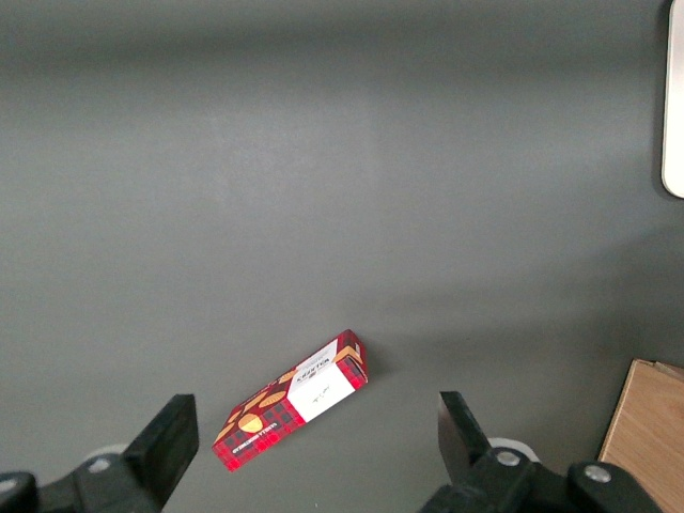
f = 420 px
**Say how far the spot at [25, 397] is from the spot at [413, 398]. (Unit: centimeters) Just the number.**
55.3

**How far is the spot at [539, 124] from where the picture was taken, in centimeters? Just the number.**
53.0

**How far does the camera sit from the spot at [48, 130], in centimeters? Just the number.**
53.9

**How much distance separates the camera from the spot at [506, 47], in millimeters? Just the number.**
516

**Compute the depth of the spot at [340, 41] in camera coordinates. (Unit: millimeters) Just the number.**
516

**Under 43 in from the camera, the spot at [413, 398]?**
yes

